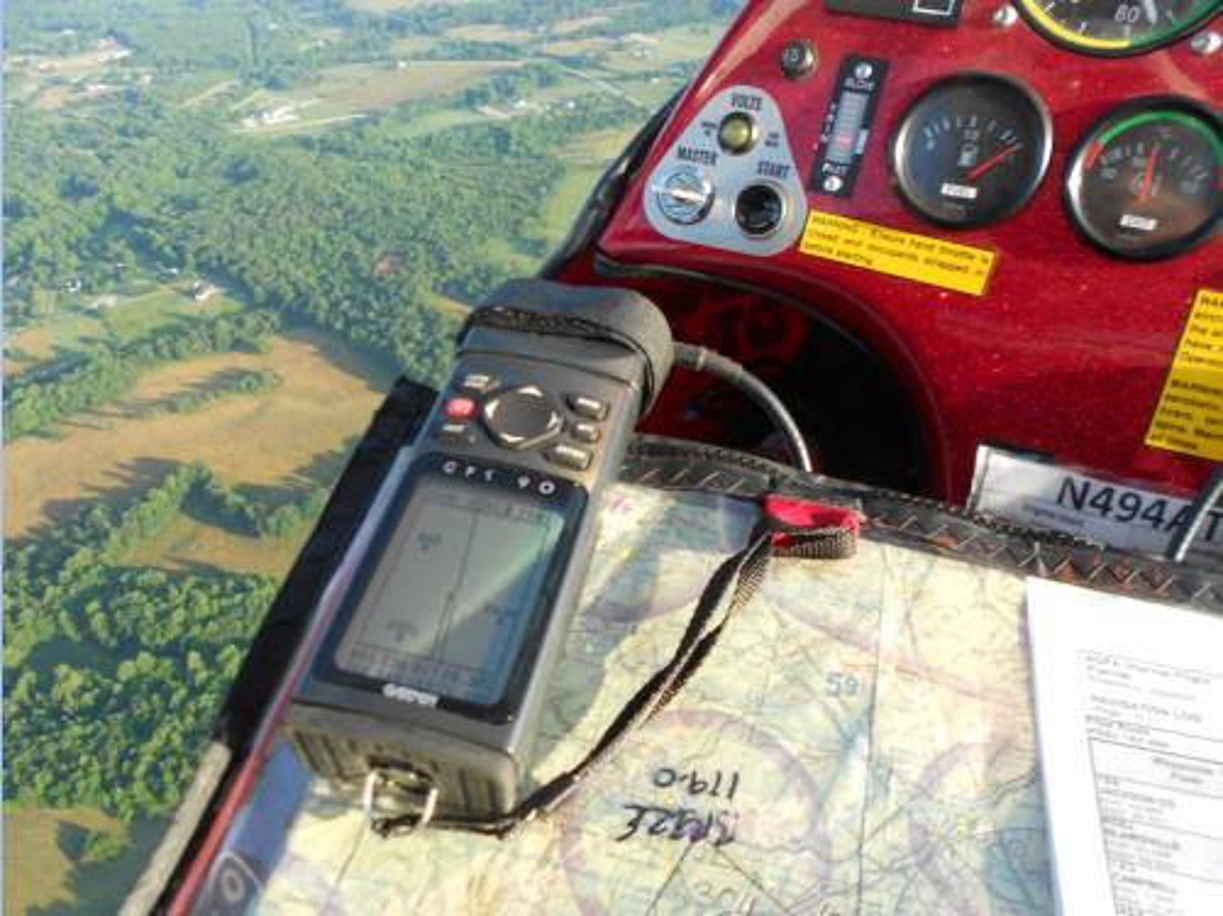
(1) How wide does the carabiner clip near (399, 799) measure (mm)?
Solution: 18
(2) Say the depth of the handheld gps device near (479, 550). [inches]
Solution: 10.9
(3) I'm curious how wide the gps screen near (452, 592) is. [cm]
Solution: 4.2
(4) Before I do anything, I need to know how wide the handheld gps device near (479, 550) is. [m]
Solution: 0.059
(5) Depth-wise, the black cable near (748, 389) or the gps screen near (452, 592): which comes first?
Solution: gps screen
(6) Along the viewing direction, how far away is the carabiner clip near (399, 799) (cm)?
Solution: 25.8
